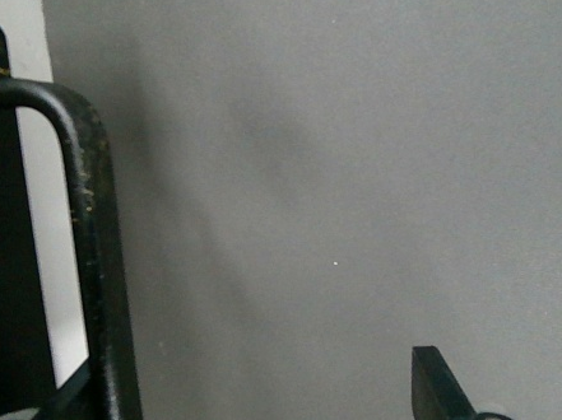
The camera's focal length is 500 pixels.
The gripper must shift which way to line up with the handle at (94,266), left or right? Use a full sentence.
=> Compared with the jaws, the handle at (94,266) is off to the left.
